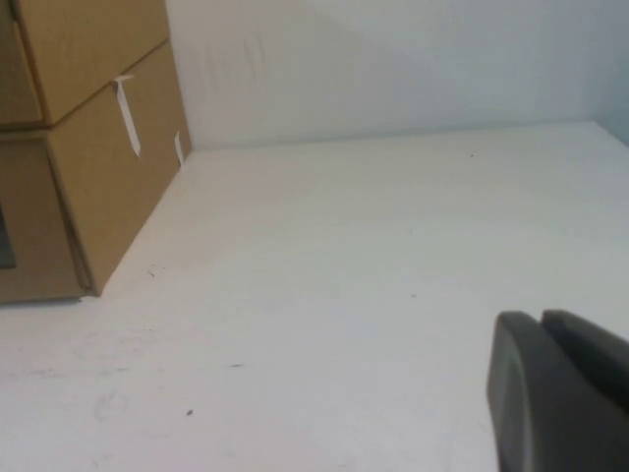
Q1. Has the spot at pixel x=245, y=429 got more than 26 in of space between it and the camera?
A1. Nope.

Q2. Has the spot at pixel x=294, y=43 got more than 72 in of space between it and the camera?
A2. Nope.

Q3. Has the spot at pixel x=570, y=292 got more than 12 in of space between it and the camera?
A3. Yep.

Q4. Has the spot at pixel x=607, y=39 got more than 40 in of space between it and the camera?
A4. Nope.

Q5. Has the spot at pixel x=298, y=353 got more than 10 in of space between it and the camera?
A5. Yep.

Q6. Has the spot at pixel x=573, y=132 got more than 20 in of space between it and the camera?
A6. Yep.

